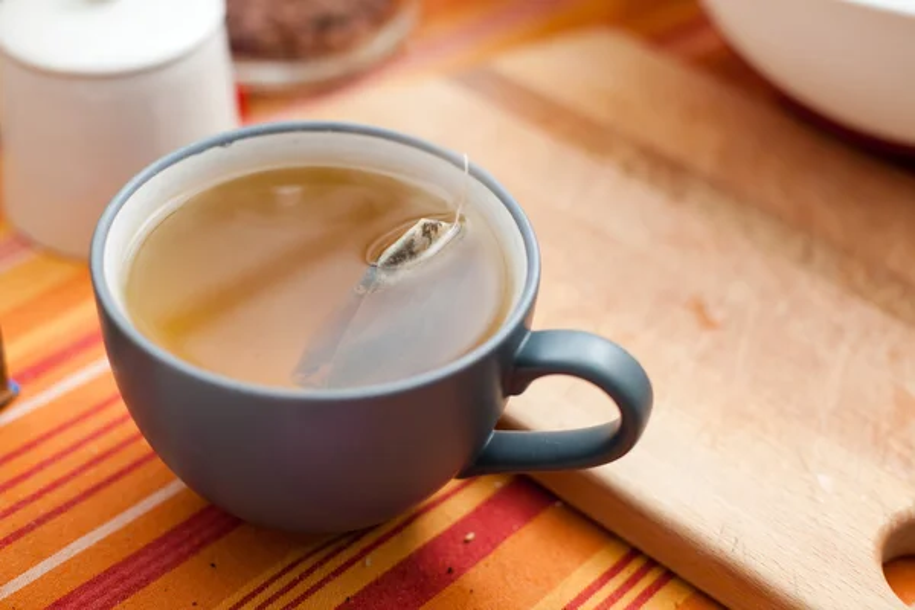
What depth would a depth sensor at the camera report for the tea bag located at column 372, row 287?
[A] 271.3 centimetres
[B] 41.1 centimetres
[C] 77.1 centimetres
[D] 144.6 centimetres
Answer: B
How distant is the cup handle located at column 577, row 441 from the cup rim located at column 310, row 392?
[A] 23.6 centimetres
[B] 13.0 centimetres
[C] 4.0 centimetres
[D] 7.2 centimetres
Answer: D
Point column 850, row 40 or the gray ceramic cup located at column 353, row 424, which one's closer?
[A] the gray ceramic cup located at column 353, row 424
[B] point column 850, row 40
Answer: A
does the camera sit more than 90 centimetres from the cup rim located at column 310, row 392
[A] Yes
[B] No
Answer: B
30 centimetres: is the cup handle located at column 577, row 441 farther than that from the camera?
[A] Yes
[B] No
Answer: A
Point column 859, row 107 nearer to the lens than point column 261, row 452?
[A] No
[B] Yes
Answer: A
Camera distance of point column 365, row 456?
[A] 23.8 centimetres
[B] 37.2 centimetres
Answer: B
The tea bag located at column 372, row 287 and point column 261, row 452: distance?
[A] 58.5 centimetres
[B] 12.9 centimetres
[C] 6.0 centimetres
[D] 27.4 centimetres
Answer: C
